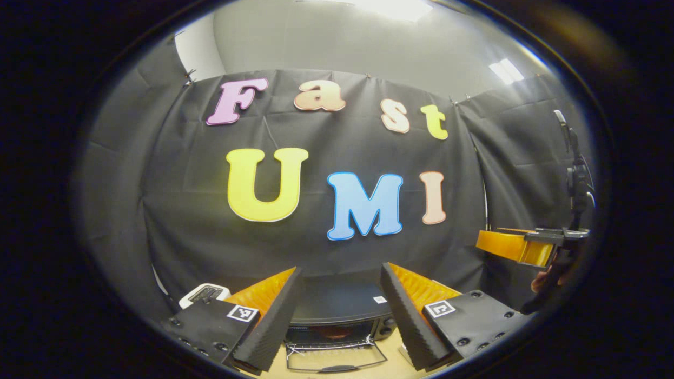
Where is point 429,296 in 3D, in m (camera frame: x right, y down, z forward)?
(0.059, 0.078, 0.079)

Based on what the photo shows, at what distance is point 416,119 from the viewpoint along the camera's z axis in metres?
0.866

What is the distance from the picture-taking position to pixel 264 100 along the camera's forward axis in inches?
27.33

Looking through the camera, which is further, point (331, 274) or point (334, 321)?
point (331, 274)

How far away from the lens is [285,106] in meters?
0.714

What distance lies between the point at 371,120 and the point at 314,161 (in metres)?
0.382

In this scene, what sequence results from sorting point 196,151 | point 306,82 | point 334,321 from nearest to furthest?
point 334,321 < point 196,151 < point 306,82

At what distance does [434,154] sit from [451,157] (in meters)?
0.165

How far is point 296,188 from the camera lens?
26.15 inches

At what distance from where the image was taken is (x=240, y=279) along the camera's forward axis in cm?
55.7

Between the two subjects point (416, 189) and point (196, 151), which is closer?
point (196, 151)

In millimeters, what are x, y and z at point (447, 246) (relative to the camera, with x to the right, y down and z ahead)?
(646, 380, 814)

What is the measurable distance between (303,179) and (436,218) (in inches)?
28.35

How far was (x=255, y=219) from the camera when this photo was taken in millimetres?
609

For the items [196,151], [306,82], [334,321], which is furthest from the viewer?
[306,82]

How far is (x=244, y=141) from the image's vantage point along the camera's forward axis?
651 mm

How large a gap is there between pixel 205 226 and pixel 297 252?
1.343 feet

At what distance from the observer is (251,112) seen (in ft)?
2.213

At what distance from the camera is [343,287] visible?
20.69 inches

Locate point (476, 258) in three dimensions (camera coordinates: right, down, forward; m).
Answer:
(0.832, 0.464, 0.700)

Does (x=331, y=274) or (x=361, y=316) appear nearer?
(x=361, y=316)

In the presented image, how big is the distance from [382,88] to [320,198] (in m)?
0.811

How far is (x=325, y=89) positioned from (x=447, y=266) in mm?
1301
